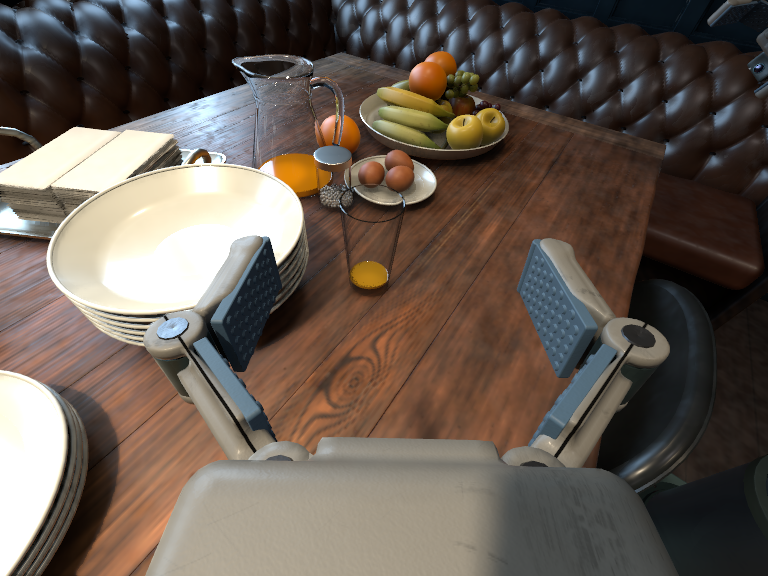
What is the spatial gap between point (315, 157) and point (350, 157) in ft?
0.166

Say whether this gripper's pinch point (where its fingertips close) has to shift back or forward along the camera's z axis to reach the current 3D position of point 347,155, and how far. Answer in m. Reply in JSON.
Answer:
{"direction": "forward", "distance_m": 0.375}

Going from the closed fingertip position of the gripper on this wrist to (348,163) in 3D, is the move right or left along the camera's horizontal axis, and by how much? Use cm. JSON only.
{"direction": "left", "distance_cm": 5.8}

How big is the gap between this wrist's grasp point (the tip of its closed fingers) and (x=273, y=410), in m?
0.267

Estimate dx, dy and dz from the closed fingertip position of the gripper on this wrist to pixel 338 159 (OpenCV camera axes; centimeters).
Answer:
(-7.2, -17.6, 36.5)

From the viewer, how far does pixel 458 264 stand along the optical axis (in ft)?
1.615

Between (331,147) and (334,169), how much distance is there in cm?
5.0

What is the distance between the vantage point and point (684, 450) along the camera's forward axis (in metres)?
0.331

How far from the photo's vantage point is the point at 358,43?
161.4 cm

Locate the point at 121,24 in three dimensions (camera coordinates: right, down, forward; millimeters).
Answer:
(-804, -808, 1061)

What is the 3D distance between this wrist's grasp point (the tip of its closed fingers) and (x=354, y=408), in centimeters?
24.9

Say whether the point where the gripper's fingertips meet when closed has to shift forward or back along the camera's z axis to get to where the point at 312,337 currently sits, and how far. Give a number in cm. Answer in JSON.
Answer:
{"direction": "forward", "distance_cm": 26.1}

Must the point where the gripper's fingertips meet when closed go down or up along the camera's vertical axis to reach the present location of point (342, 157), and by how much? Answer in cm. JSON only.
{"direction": "up", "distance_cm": 18.1}

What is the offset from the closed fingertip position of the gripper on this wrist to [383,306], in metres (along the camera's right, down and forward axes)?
(-0.007, 0.033, 0.298)

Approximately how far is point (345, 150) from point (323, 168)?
50 mm

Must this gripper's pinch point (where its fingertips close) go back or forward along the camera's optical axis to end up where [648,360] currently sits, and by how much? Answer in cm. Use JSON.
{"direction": "back", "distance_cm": 5.1}

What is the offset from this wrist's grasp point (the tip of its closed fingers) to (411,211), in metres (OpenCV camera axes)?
(0.039, -0.116, 0.433)

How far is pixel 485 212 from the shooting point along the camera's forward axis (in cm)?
58.0

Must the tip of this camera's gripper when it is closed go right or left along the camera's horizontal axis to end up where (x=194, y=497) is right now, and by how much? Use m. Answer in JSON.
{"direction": "left", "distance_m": 0.034}

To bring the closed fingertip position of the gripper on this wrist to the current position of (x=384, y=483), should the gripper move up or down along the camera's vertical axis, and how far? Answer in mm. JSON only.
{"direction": "down", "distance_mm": 39}
